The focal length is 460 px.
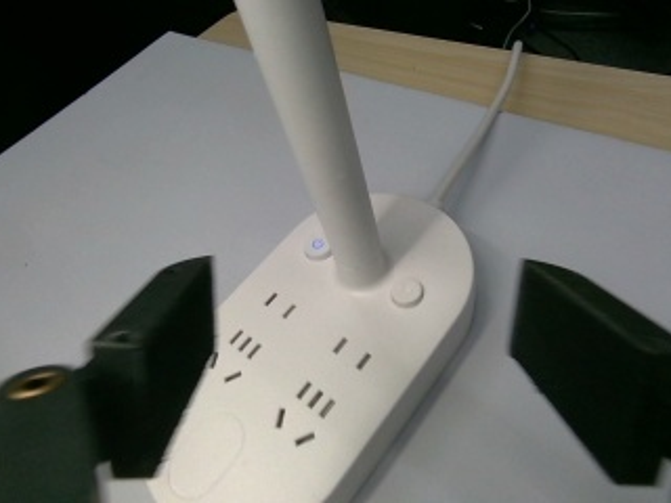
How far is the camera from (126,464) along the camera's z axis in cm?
6.9

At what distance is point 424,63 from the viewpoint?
38.4 centimetres

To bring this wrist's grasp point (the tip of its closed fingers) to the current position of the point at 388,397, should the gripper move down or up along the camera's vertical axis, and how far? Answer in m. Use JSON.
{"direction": "down", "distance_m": 0.050}

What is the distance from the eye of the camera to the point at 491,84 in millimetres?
345

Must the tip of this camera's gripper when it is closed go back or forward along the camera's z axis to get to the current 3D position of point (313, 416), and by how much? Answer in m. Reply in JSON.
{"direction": "forward", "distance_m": 0.067}

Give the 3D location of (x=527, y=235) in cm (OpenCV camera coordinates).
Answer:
(10.0, -0.8, 24.3)

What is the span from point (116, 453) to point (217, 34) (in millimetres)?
544

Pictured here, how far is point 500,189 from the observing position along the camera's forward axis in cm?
26.5

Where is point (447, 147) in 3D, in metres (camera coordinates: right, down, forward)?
(0.072, -0.067, 0.295)

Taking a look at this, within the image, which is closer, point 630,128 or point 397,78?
point 630,128

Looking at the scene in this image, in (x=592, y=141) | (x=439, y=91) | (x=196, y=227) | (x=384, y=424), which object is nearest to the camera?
(x=384, y=424)

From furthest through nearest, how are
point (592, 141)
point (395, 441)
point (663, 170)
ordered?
point (592, 141) → point (663, 170) → point (395, 441)

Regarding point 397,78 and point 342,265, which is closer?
point 342,265

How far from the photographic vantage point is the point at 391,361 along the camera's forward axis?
186mm

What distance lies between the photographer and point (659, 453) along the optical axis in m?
0.069

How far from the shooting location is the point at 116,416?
0.068 metres

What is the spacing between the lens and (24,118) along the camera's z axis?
1.758ft

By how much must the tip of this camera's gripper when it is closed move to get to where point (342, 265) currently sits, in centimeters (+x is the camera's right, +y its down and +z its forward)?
(-0.1, -0.1, 8.5)

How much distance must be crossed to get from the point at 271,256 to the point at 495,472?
139 millimetres

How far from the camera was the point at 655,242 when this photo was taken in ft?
0.735

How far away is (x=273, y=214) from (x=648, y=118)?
243 mm

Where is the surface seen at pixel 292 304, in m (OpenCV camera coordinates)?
(-0.020, 0.025, 0.213)

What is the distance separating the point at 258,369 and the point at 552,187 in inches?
7.38

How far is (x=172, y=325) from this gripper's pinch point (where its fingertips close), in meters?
0.049

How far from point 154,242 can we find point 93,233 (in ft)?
0.194

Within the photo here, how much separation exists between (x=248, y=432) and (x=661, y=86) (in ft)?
1.079

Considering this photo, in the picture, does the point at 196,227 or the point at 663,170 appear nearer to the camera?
the point at 663,170
